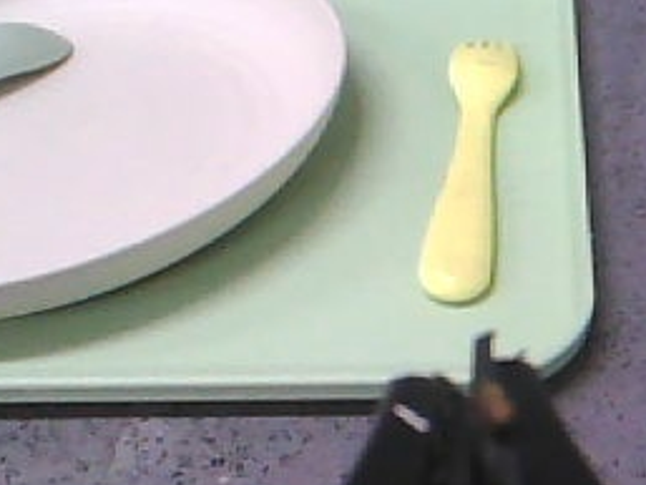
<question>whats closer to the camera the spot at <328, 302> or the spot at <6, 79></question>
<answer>spot at <328, 302></answer>
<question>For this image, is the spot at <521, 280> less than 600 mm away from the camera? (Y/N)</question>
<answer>Y.</answer>
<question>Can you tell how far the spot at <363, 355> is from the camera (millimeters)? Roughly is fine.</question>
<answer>354</answer>
